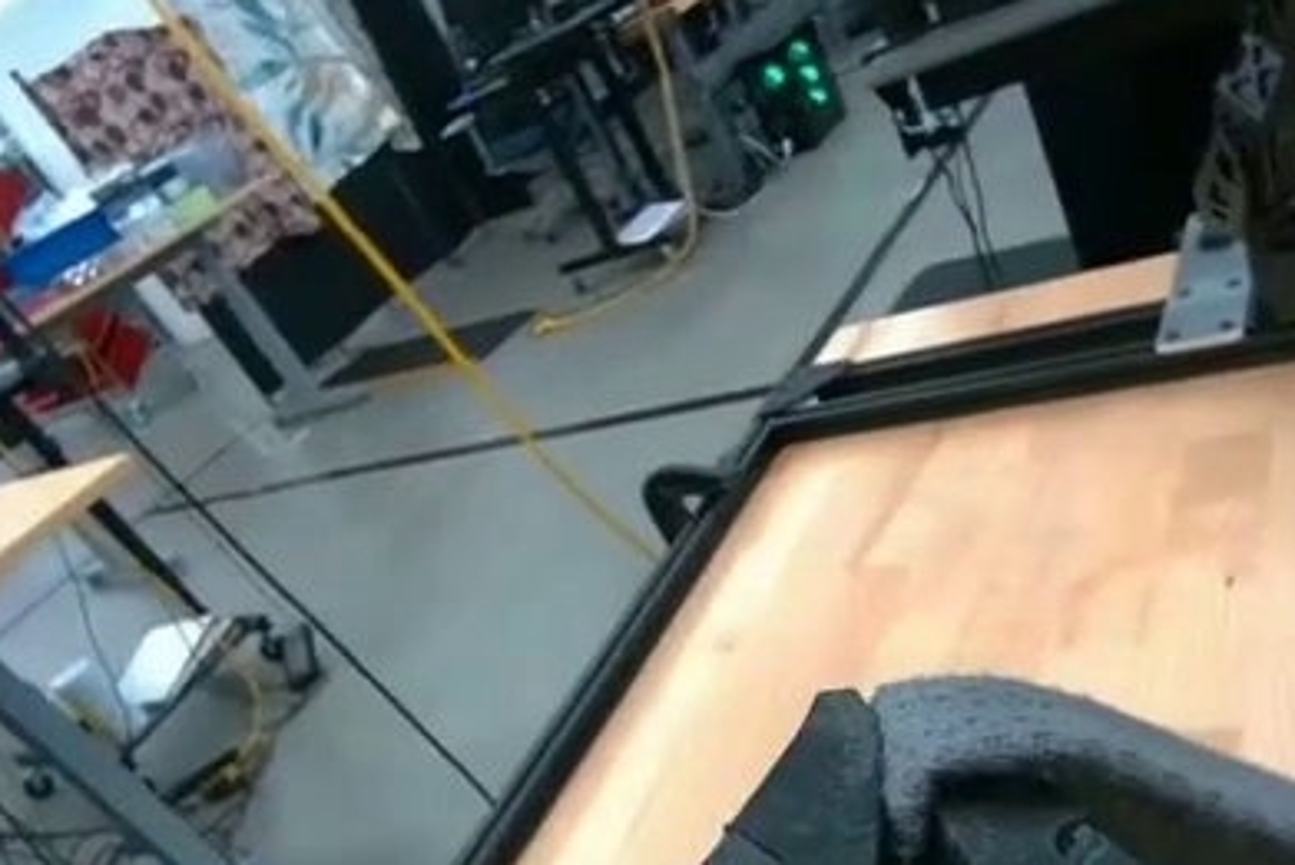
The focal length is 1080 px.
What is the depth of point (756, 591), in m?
0.70
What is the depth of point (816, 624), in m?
0.64
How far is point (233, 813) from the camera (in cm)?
263.3
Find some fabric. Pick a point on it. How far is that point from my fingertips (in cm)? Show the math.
Where the fingertips would meet: at (873, 763), depth ≈ 11.0 cm
Fabric: at (306, 71), depth ≈ 509.4 cm
Ahead = object depth - fingertip depth = 509.4 - 11.0 = 498.4 cm
Right of the fingertips ≈ -224.6 cm
Down from the fingertips ≈ -243.4 cm
Straight-line distance = √(ahead² + right² + down²) = √(498.4² + (-224.6)² + (-243.4)²) = 598.4 cm
